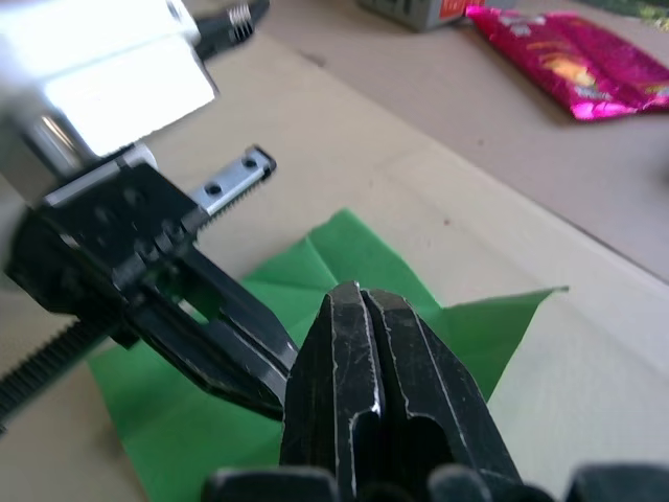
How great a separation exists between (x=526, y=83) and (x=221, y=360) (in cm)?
30.7

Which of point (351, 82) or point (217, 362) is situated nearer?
point (217, 362)

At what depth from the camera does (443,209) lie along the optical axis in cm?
21.9

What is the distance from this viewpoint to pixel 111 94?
8.4cm

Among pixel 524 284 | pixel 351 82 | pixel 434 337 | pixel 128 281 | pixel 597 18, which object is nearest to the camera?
pixel 434 337

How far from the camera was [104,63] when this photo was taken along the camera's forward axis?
0.267 ft

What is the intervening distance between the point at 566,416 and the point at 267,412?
11.2 centimetres

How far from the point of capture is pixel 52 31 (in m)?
0.076

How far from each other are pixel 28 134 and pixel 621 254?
0.237 m

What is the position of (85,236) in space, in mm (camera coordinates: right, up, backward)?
(-65, 3, -105)

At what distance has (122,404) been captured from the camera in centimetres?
14.8

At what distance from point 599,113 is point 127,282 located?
30.8cm

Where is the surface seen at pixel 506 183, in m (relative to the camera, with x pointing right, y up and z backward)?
(0.098, 0.037, -0.233)

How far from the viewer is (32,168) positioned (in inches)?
3.63

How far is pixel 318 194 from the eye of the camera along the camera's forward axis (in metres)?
0.221

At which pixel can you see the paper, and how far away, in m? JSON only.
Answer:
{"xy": [345, 251], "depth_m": 0.204}

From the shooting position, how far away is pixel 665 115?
0.953 feet

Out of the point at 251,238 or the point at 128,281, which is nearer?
the point at 128,281
